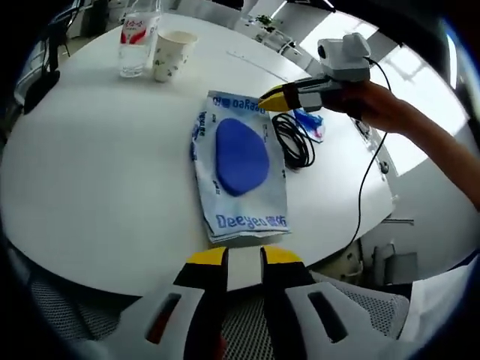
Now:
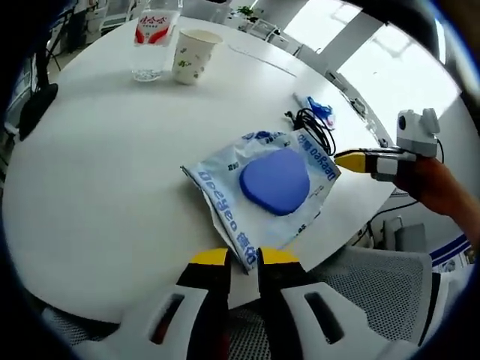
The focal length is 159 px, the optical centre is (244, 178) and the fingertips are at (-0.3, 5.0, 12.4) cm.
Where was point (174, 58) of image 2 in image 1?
[153, 57]
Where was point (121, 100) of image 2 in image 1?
[106, 93]
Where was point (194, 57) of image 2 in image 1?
[166, 56]
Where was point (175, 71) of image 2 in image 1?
[154, 69]
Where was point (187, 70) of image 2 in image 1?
[162, 68]
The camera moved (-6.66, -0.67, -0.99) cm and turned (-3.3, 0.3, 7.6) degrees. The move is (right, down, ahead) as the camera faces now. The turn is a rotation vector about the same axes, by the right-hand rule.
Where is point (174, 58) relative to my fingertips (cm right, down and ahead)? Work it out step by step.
In image 1: (153, 57)
Lens distortion: too large to triangulate
Estimated depth ~ 16.0 cm
Right of the camera ~ -10.1 cm
Down from the camera ~ -17.2 cm
Offset = (right, down, depth) - fingertips = (-10.1, -17.2, 16.0) - (-0.3, 5.0, 12.4) = (-9.8, -22.2, 3.6) cm
Between the fingers? no
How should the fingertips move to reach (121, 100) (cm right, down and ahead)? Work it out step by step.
In image 1: (106, 93)
Lens distortion: too large to triangulate
Estimated depth ~ 13.3 cm
Right of the camera ~ -15.3 cm
Down from the camera ~ -9.7 cm
Offset = (right, down, depth) - fingertips = (-15.3, -9.7, 13.3) - (-0.3, 5.0, 12.4) = (-15.0, -14.7, 0.9) cm
Between the fingers? no
